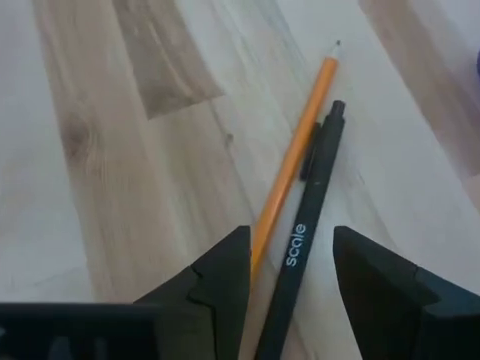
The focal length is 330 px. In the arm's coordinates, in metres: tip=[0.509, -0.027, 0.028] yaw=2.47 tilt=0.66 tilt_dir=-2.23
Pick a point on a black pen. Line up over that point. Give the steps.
Black pen: pixel (299, 250)
Where the gripper would land: (288, 247)
Offset right in the picture: about 0.005 m
Offset up in the picture: about -0.001 m
Picture right, in the arm's axes = (cos(yaw), sin(yaw)) = (cos(2.47), sin(2.47)) = (-0.783, 0.622)
Picture up, in the arm's axes = (-sin(yaw), cos(yaw)) = (-0.622, -0.783)
Move = offset right * picture right + offset up * picture up = 0.005 * (-0.783, 0.622) + (-0.001) * (-0.622, -0.783) = (-0.003, 0.004) m
Target = tip + move = (0.509, -0.027) + (-0.003, 0.004) = (0.506, -0.023) m
Distance to move = sqrt((-0.003)^2 + 0.004^2) = 0.005 m
Lined up before moving (within 0.02 m)? 0.005 < 0.02, so yes
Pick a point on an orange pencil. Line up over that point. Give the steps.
Orange pencil: pixel (291, 160)
Where the gripper would land: (288, 247)
Offset right in the picture: about 0.002 m
Offset up in the picture: about 0.041 m
Picture right, in the arm's axes = (cos(yaw), sin(yaw)) = (cos(2.47), sin(2.47)) = (-0.783, 0.622)
Picture up, in the arm's axes = (-sin(yaw), cos(yaw)) = (-0.622, -0.783)
Move = offset right * picture right + offset up * picture up = 0.002 * (-0.783, 0.622) + 0.041 * (-0.622, -0.783) = (-0.027, -0.031) m
Target = tip + move = (0.509, -0.027) + (-0.027, -0.031) = (0.482, -0.058) m
Distance to move = sqrt((-0.027)^2 + (-0.031)^2) = 0.041 m
Lined up before moving (within 0.02 m)? 0.041 >= 0.02, so no
